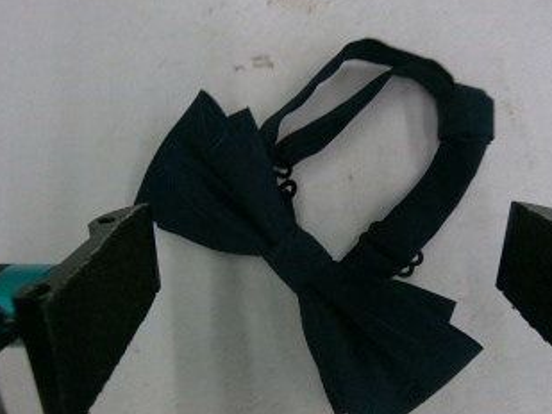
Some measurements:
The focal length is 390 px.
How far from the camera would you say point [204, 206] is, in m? About 0.133m.
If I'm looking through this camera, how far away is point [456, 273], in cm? Around 14.3cm.
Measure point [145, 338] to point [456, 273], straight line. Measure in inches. Somewhere around 4.5in.
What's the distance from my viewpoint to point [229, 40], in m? 0.154m, roughly.
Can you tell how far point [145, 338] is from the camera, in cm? The camera is 13.6cm from point [145, 338].
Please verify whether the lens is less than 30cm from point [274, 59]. yes
